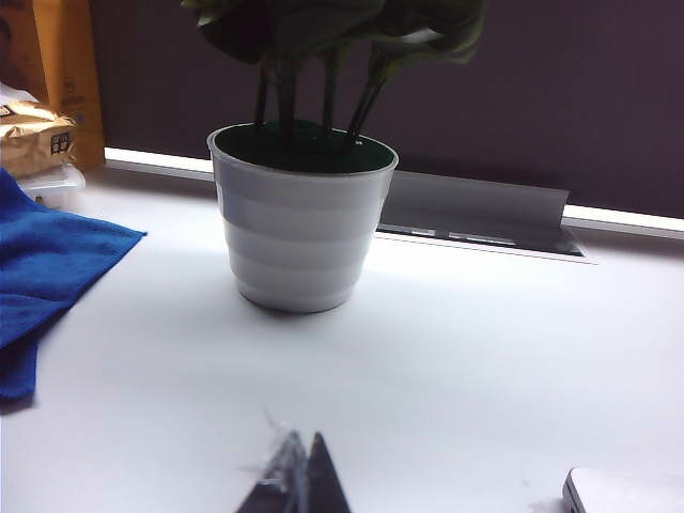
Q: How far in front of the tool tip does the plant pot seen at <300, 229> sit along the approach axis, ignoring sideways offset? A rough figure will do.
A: 0.27 meters
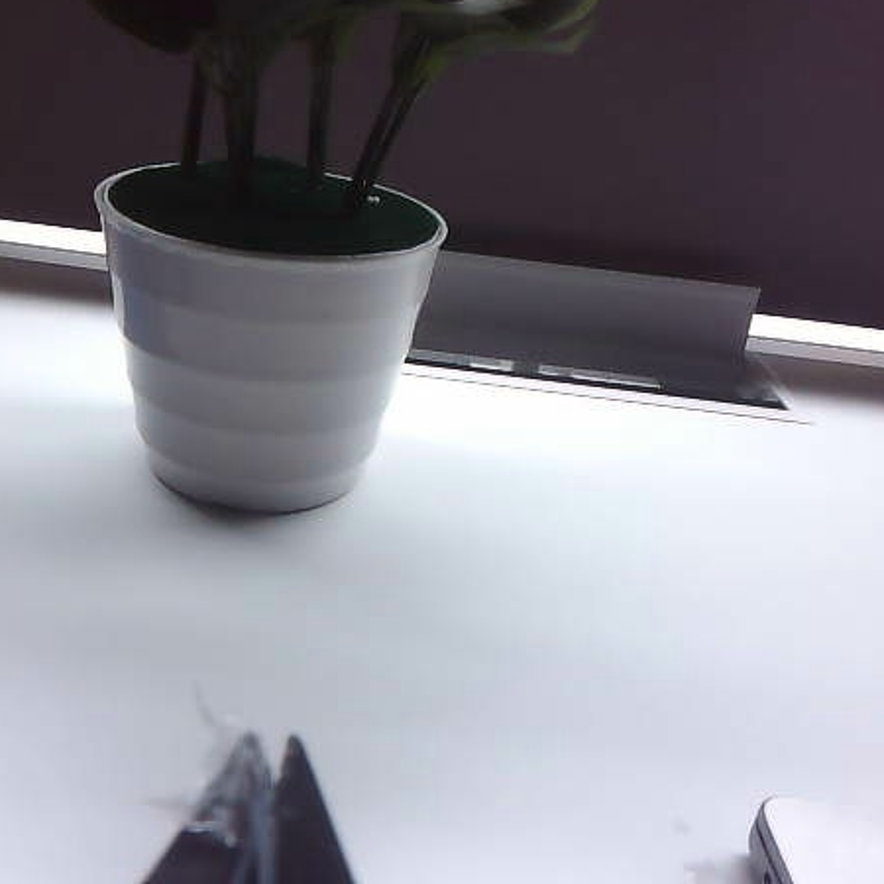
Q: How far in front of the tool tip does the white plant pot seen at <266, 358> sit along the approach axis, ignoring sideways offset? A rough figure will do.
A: 0.27 meters
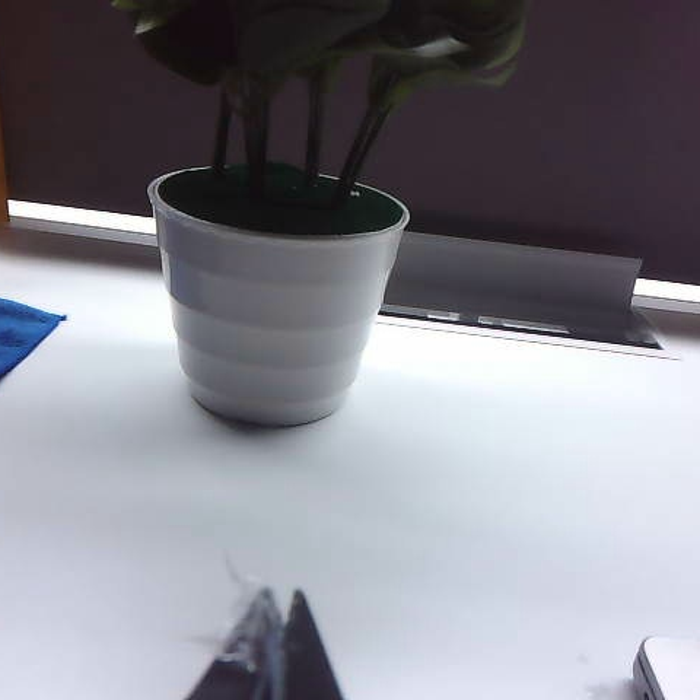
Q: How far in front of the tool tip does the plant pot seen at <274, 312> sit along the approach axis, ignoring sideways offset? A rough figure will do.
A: 0.27 meters
